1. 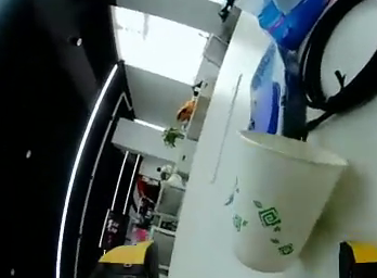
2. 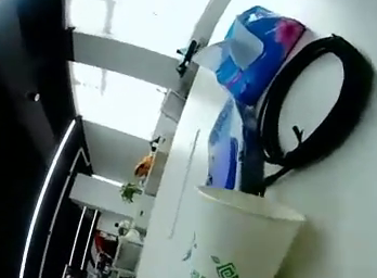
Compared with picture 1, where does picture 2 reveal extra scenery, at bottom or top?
top
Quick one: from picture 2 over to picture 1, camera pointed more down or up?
down
